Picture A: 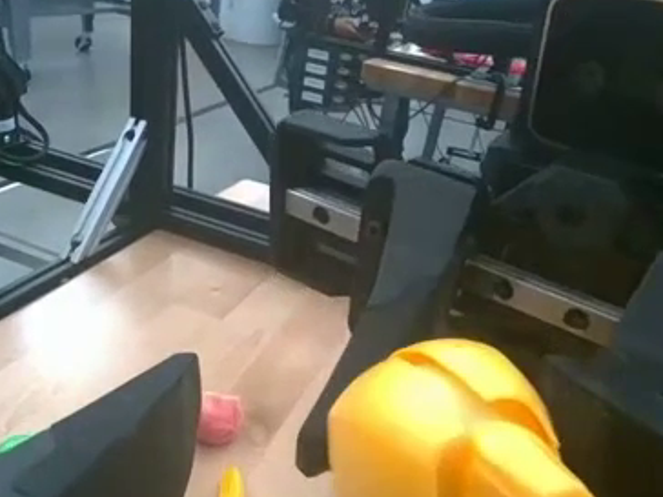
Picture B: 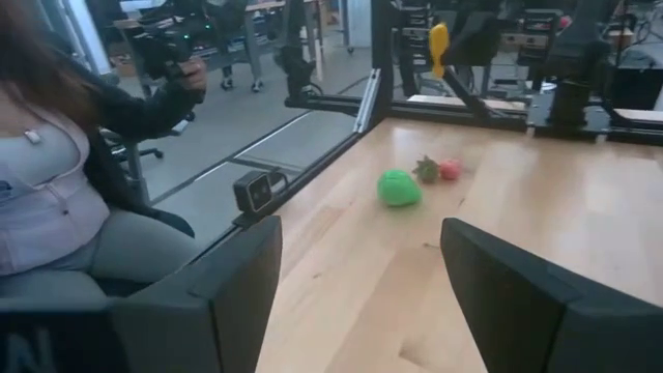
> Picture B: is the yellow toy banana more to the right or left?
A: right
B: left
A
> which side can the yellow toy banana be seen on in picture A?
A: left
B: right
B
